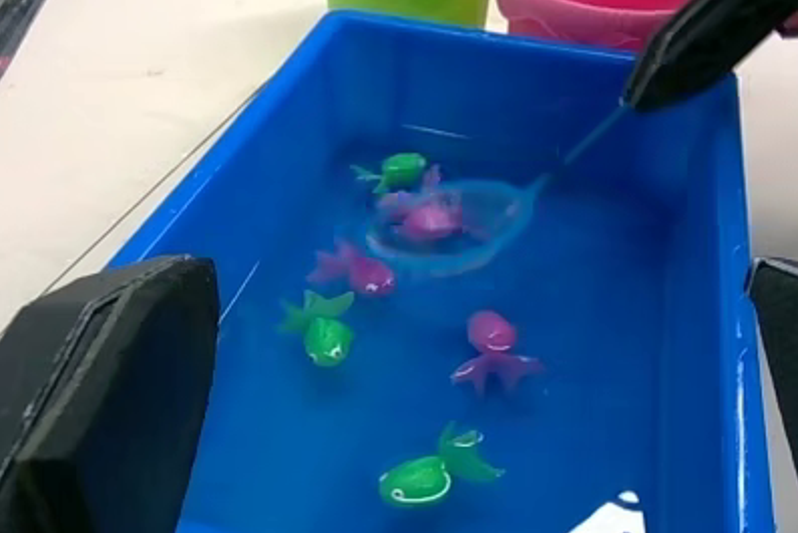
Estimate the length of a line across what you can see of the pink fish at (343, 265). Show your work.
True size: about 3.4 cm
Endpoints: (315, 260), (392, 276)
Size in pixels = sqrt((392 - 315)^2 + (276 - 260)^2) = 79 px
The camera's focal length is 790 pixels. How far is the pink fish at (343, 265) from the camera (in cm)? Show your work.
Depth = focal length * true size / size in pixels = 790 * 3.4 / 79 = 34.0 cm
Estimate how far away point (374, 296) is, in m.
0.316
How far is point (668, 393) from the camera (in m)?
0.265
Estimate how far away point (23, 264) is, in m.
0.346
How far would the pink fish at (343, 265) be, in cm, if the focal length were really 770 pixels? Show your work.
Depth = focal length * true size / size in pixels = 770 * 3.4 / 79 = 33.1 cm
